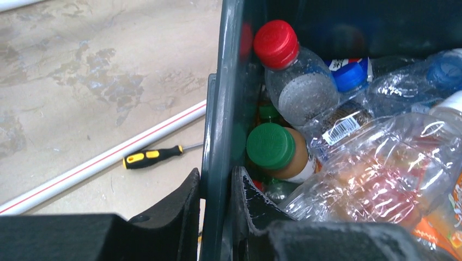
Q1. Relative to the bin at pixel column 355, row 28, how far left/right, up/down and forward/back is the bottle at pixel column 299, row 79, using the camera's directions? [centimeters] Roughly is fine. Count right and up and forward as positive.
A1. [-6, -5, -2]

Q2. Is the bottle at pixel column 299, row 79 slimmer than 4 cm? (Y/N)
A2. N

